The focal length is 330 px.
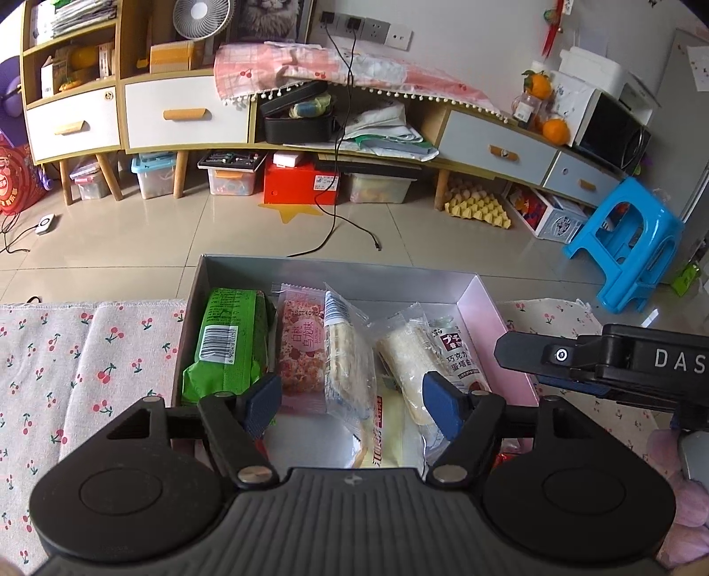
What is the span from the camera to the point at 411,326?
25.7 centimetres

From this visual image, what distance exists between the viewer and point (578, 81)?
75.5cm

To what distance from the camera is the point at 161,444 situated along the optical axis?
66mm

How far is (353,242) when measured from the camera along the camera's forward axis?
2.913ft

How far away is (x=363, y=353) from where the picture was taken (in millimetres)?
221

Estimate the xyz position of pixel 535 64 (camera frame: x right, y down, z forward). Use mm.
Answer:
(686, -882, 846)

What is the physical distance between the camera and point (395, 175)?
3.082ft

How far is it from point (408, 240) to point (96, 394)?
883mm

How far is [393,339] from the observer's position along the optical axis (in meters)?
0.250

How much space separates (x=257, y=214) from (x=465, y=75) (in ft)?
2.908

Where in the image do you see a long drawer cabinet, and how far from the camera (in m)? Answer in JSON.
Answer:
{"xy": [186, 113], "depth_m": 0.669}

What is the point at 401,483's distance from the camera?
0.188 ft

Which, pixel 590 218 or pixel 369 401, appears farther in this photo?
pixel 590 218

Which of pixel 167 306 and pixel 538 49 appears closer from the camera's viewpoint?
pixel 167 306

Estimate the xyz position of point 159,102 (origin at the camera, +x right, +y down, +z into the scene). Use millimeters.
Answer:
(-496, -513, 631)

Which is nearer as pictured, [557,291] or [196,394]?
[196,394]

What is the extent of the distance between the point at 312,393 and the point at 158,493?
156mm

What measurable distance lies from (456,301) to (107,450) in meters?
0.314
